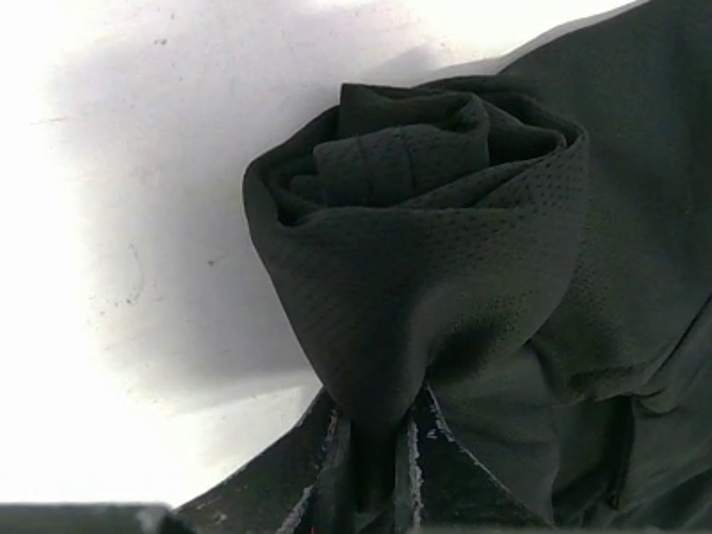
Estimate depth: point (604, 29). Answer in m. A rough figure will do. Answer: 0.13 metres.
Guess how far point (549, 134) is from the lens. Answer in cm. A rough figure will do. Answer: 12 centimetres.
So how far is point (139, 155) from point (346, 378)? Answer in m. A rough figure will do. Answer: 0.05 metres.
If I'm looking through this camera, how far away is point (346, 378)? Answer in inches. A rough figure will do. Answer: 5 inches.
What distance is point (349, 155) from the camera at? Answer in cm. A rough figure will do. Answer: 12 centimetres.
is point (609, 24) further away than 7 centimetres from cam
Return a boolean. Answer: True
